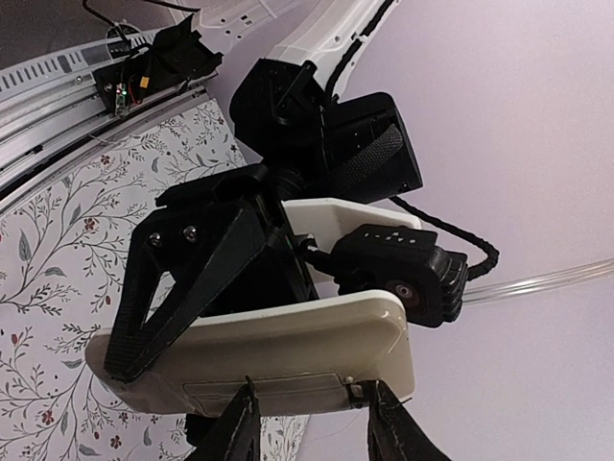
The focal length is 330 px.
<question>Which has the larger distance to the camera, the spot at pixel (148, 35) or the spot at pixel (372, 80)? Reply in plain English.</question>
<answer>Seen from the camera, of the spot at pixel (148, 35) and the spot at pixel (372, 80) the further one is the spot at pixel (372, 80).</answer>
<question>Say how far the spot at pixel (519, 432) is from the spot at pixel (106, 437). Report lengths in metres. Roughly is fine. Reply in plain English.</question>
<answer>As the crow flies, the spot at pixel (519, 432) to the spot at pixel (106, 437) is 0.71m.</answer>
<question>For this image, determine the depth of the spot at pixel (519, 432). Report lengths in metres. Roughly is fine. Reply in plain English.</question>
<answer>The spot at pixel (519, 432) has a depth from the camera of 0.47m.</answer>
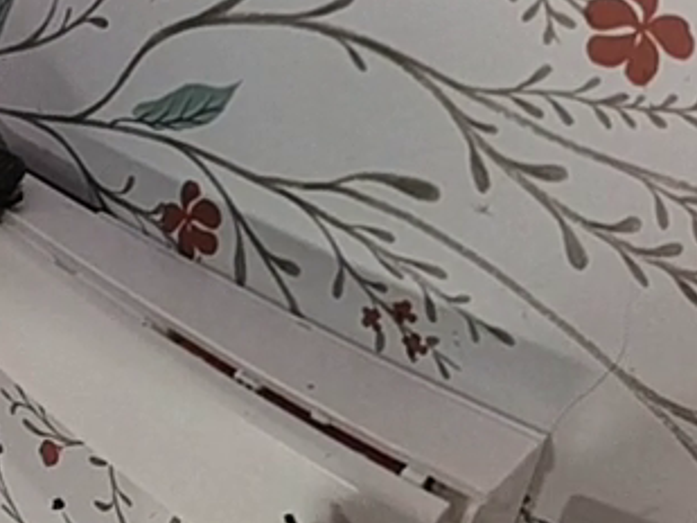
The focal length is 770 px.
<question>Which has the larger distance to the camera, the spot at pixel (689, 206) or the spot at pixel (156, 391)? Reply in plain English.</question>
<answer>Seen from the camera, of the spot at pixel (689, 206) and the spot at pixel (156, 391) the further one is the spot at pixel (156, 391).</answer>
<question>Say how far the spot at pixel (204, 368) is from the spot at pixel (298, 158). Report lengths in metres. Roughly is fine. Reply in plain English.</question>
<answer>As the crow flies, the spot at pixel (204, 368) to the spot at pixel (298, 158) is 0.04m.</answer>
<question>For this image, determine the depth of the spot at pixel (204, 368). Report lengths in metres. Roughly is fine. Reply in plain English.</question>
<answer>The spot at pixel (204, 368) has a depth from the camera of 0.11m.</answer>
